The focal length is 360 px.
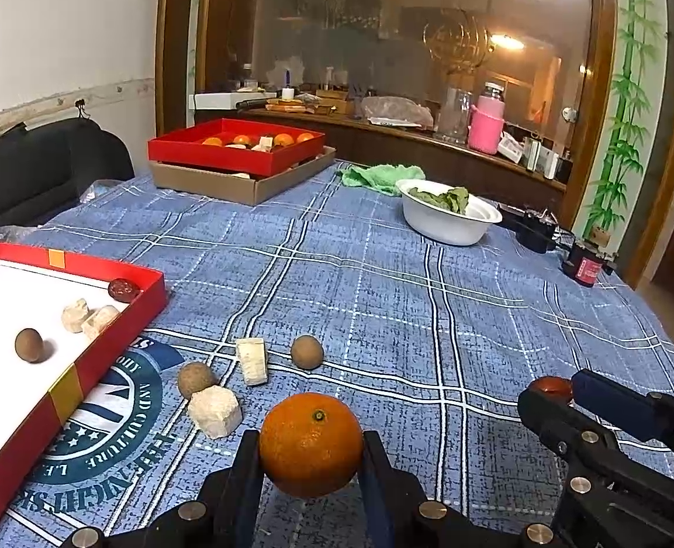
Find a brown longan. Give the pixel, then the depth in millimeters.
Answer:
[28,344], 173 millimeters

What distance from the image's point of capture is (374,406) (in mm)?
212

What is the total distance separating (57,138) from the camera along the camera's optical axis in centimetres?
93.5

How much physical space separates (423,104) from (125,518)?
3.897 feet

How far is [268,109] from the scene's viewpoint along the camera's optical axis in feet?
3.418

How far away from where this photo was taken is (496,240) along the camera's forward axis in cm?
52.0

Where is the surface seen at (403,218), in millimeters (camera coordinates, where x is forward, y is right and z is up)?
(514, 95, 82)

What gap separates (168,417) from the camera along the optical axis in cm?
17.9

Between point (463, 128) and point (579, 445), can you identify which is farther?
point (463, 128)

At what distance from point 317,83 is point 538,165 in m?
0.770

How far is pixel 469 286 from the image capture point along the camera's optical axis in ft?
1.224

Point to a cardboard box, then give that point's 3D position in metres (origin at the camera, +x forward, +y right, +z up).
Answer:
(243, 185), at (0.479, -0.125, 0.127)

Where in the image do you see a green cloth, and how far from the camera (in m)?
[380,177], 0.632 m

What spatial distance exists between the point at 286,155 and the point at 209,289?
1.025 ft

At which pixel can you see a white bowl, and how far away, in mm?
(448, 226), 435 mm

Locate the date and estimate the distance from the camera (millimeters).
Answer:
(551, 385), 139 millimeters

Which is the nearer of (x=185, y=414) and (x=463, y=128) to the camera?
(x=185, y=414)

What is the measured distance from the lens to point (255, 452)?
0.095 metres

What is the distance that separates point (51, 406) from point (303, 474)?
15.6cm

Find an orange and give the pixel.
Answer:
(310, 445)

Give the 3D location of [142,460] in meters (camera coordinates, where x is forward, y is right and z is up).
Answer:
(0.151, -0.103, -0.095)

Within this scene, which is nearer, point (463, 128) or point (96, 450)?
point (96, 450)

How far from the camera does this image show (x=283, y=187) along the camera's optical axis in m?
0.548
